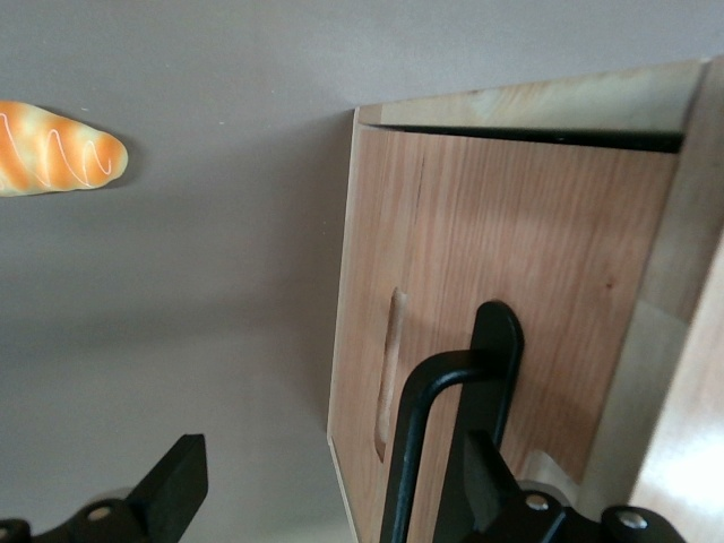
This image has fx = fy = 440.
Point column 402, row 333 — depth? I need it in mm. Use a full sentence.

The camera sees point column 402, row 333 at a depth of 261 mm.

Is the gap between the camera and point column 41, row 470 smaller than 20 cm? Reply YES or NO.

NO.

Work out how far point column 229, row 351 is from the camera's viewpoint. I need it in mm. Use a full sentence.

The z-distance from the camera to point column 229, row 351 is 415 mm.

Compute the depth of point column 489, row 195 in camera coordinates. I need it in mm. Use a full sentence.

Point column 489, row 195 is at a depth of 170 mm.

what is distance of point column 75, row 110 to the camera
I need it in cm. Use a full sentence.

From where the picture was taken, point column 75, row 110 is about 32 cm away.

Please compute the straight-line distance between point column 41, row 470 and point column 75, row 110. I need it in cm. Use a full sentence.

The straight-line distance between point column 41, row 470 and point column 75, row 110 is 33 cm.

